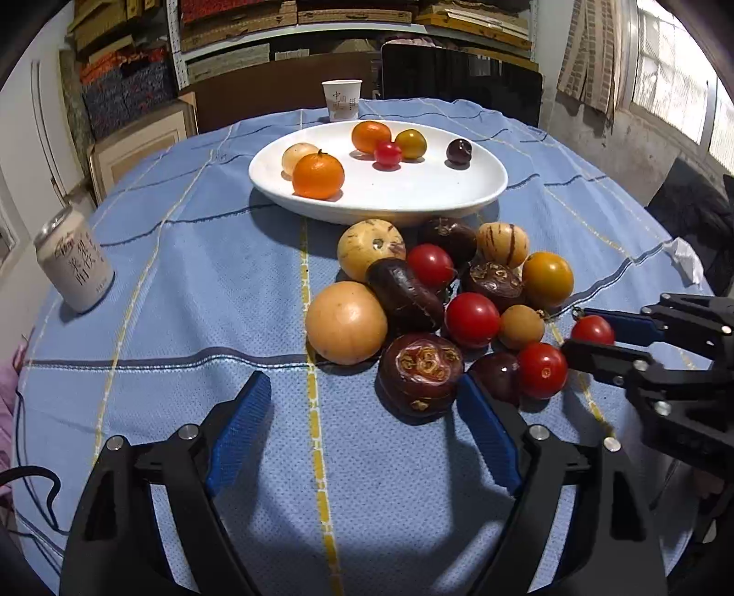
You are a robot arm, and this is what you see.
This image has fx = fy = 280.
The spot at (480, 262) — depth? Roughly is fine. 17cm
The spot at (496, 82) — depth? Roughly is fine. 116cm
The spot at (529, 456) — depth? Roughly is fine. 6cm
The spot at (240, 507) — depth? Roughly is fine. 9cm
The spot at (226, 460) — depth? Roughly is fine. 7cm
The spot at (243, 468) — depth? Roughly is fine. 11cm
